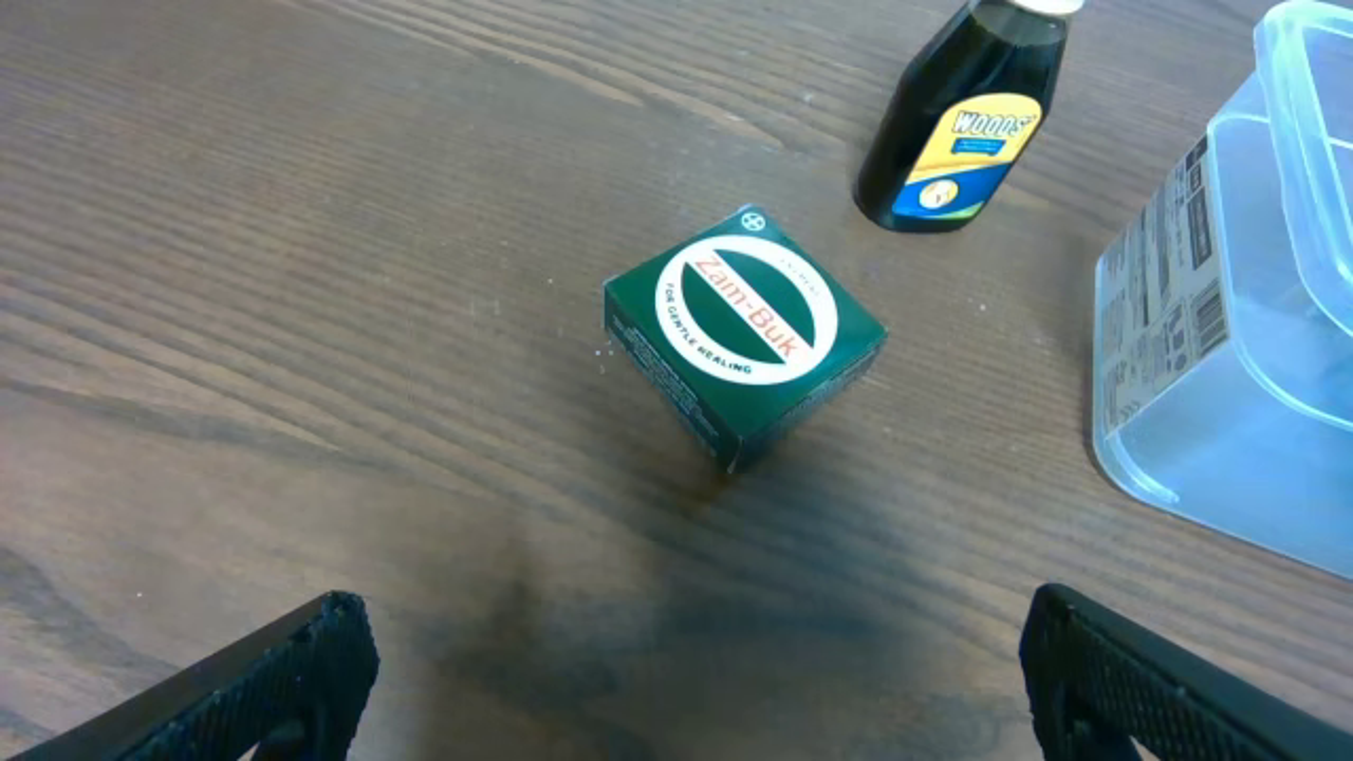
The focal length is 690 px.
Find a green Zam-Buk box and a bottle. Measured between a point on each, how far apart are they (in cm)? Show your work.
Green Zam-Buk box: pixel (745, 330), depth ≈ 20.5 cm
Bottle: pixel (969, 106), depth ≈ 22.2 cm
Offset in the image plane ≈ 10.5 cm
Depth offset = 22.2 - 20.5 = 1.7 cm
Distance = sqrt(offset in the image plane^2 + depth offset^2) = sqrt(10.5^2 + 1.7^2) = 10.6 cm
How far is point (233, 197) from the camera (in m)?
0.240
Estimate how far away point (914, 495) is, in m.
0.213
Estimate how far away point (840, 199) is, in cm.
27.6
